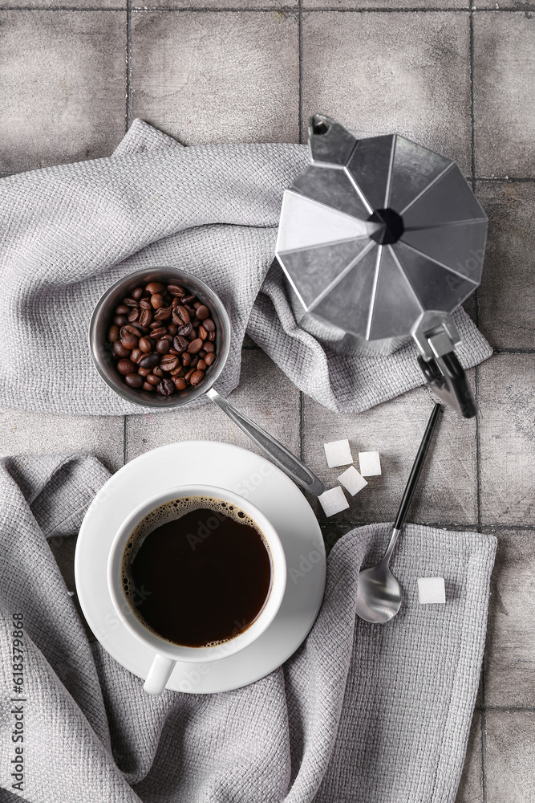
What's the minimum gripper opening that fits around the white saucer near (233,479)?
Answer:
14.7 centimetres, roughly.
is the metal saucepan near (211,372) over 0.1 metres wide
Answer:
no
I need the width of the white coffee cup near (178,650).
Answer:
Around 9.6 centimetres, I'd say.
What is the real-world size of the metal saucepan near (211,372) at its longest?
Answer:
Around 17.6 centimetres, longest side.
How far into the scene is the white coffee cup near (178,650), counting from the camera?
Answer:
I'd say 56.3 centimetres.
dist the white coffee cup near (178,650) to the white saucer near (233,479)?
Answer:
Somewhere around 10.5 centimetres.
